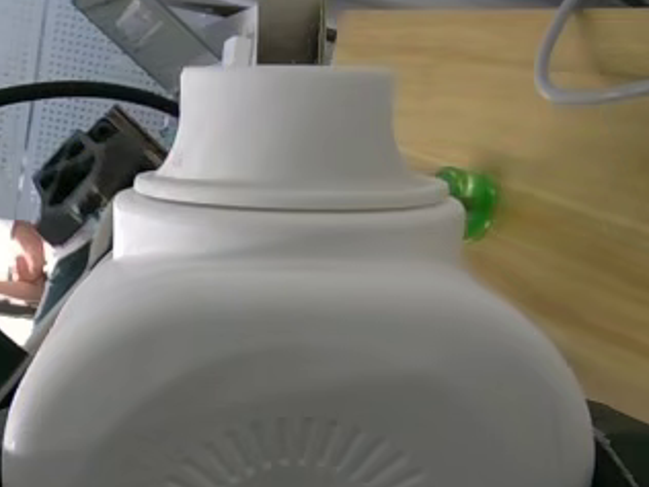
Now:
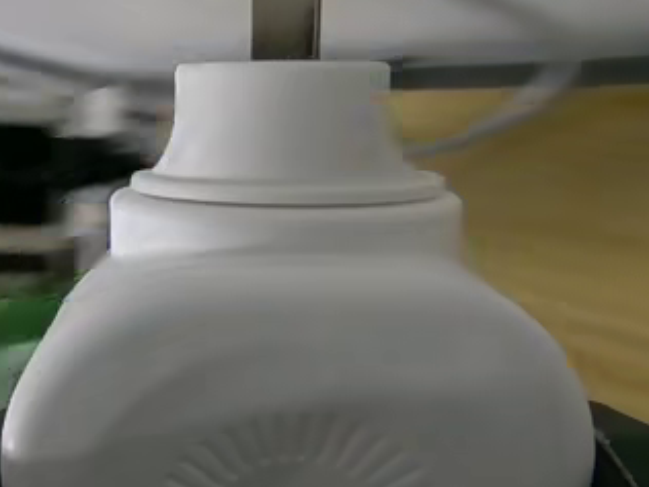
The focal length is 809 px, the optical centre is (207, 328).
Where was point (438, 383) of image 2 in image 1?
moved
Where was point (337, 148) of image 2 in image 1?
moved
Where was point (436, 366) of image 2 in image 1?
moved
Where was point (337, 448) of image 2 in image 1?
moved
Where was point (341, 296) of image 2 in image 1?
moved
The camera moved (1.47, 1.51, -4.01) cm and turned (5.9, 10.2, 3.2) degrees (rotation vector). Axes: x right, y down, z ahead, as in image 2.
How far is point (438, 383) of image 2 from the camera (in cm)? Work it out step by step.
Same point in image 1: it moved, so can't triangulate
Depth ~ 7.1 cm
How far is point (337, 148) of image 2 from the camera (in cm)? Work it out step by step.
Same point in image 1: it moved, so can't triangulate
Depth ~ 7.8 cm
